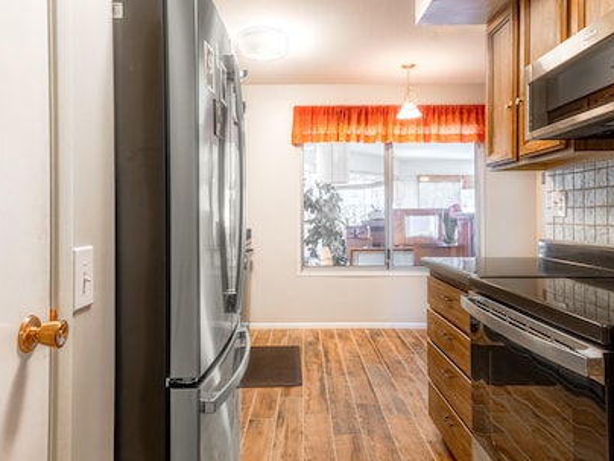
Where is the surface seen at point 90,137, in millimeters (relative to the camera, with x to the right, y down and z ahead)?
(-461, -202, 1096)

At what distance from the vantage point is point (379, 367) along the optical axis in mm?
3733

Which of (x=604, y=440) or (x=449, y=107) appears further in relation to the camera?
(x=449, y=107)

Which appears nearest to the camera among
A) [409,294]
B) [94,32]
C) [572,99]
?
[94,32]

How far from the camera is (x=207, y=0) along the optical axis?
53.0 inches

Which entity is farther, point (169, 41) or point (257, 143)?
point (257, 143)

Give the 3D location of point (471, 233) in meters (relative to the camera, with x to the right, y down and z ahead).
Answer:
(1.76, 0.03, 4.98)

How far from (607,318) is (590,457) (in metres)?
0.30

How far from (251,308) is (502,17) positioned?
362 centimetres

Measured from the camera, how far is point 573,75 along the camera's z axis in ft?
4.99

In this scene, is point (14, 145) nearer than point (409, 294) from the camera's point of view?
Yes

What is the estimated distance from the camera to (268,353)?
165 inches

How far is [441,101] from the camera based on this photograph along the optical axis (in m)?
4.91

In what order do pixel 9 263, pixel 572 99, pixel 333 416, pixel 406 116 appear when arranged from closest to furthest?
1. pixel 9 263
2. pixel 572 99
3. pixel 333 416
4. pixel 406 116

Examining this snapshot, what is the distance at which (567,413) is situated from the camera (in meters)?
1.09

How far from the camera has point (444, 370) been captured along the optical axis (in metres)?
2.23

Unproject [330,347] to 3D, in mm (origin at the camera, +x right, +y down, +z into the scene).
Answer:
(226, 1033, 4328)

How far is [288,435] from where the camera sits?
2.64 m

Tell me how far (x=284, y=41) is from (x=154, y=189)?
2.51m

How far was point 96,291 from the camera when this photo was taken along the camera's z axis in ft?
3.73

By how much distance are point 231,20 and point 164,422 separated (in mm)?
2908

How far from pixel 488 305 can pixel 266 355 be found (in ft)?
9.39

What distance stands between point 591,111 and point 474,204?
145 inches
